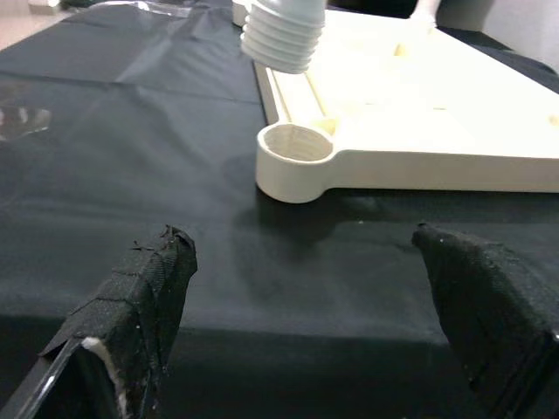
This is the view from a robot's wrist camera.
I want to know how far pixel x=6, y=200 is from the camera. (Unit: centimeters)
Somewhere near 23.1 cm.
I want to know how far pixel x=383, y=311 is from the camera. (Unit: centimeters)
Somewhere near 19.6 cm.
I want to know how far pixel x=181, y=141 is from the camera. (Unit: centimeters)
Somewhere near 31.1 cm.
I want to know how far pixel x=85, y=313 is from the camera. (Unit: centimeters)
Somewhere near 6.2 cm.
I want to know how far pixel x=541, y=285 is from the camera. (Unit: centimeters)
Somewhere near 6.7 cm.
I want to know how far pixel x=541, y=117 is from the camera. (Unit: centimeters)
Somewhere near 39.8 cm.
